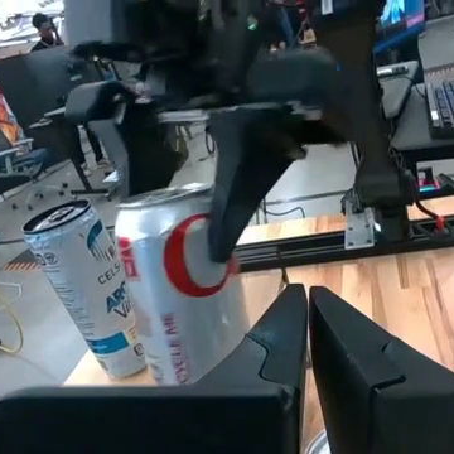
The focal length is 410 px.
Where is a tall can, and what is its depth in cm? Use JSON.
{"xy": [68, 240], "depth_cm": 30.6}
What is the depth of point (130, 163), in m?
0.25
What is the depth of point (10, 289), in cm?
290.0
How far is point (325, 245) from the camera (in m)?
0.74
